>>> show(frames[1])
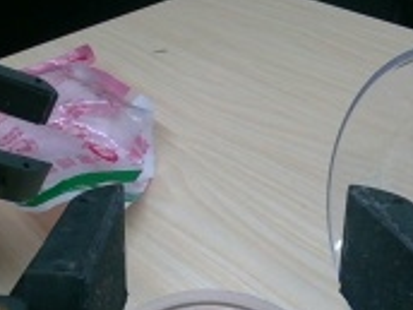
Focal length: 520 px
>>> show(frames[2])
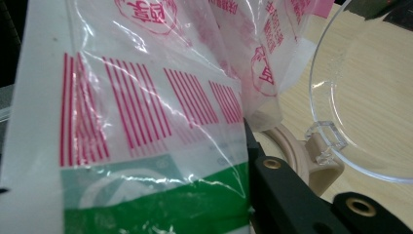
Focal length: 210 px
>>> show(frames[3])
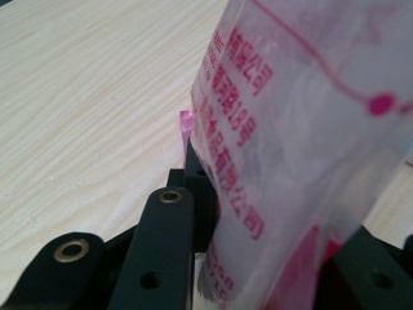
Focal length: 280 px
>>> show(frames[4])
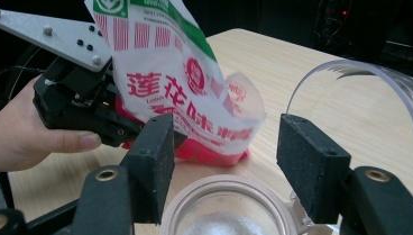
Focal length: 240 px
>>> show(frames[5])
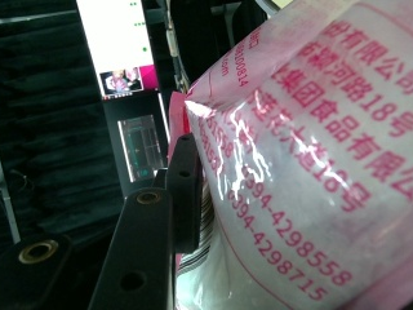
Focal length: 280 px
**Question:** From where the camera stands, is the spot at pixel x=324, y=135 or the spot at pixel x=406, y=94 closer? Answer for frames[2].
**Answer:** The spot at pixel x=324, y=135.

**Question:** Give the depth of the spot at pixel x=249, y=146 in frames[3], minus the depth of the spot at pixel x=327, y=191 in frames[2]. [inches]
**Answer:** -5.3 in.

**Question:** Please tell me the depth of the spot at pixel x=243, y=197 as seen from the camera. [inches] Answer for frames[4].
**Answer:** 6.5 in.

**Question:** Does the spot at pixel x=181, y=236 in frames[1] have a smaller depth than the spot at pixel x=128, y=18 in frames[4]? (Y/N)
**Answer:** N.

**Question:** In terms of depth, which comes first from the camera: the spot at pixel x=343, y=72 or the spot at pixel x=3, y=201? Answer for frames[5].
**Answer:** The spot at pixel x=343, y=72.

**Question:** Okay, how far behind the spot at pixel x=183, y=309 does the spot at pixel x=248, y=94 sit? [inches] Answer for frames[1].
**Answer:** 11.6 in.

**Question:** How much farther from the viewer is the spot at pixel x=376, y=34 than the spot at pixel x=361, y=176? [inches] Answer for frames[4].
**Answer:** 55.1 in.

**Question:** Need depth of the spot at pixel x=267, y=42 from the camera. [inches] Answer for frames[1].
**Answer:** 21.6 in.

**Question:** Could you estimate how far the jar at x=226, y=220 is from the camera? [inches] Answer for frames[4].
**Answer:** 6.4 in.

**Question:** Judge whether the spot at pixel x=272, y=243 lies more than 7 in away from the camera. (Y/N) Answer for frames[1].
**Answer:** Y.

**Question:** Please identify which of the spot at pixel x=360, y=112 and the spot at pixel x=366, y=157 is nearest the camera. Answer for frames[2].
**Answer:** The spot at pixel x=366, y=157.

